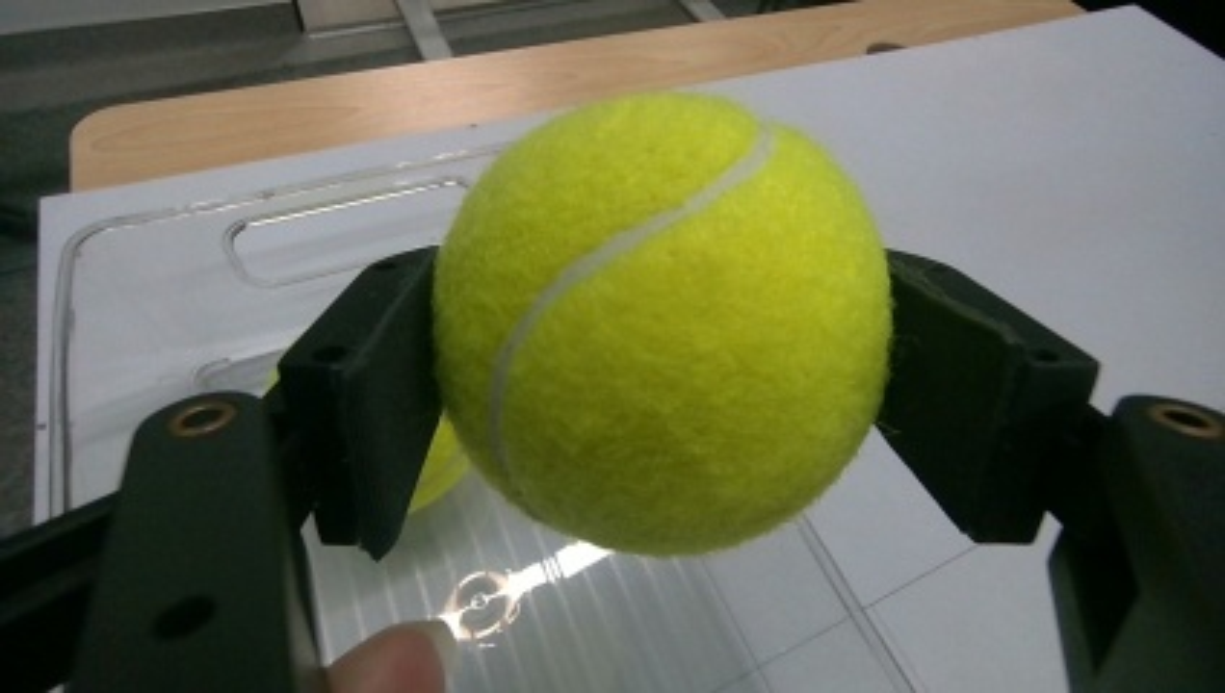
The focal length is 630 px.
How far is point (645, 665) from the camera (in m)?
0.198
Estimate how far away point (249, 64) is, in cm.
148.4
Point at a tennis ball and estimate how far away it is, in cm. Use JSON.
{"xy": [660, 281], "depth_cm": 7.5}
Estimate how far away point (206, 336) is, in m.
0.254
